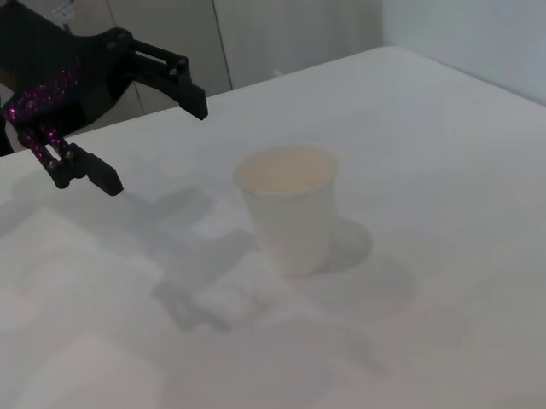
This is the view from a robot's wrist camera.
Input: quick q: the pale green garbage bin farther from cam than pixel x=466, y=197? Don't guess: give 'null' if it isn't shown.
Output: null
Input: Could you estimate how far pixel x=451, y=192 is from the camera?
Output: 45.5cm
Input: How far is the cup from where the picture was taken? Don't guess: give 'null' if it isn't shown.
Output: 34.5cm
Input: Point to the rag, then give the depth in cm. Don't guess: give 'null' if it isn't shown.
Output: null
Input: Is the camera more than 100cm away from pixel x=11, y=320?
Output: no
